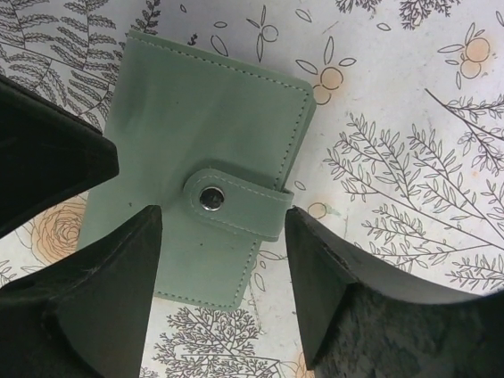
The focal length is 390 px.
How far from the tips of my gripper is the card holder located at x=204, y=201 (mm)? Tell me briefly.
Answer: Roughly 10 millimetres.
